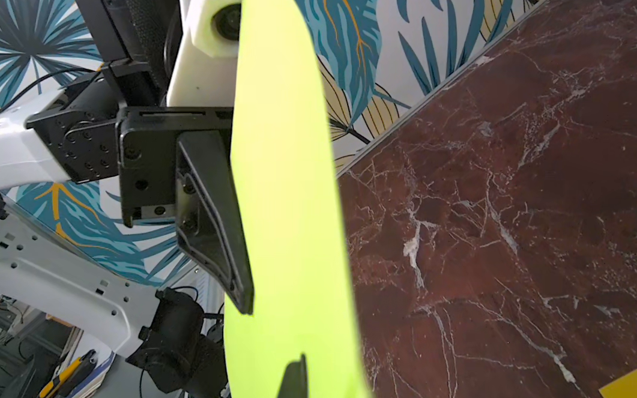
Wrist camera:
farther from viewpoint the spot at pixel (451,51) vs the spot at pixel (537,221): the spot at pixel (451,51)
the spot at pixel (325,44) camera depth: 0.671 m
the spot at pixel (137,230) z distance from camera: 0.798 m
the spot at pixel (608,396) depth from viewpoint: 0.312 m
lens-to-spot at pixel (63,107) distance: 0.283 m
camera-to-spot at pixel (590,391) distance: 0.320 m
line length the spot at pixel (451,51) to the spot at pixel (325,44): 0.235 m
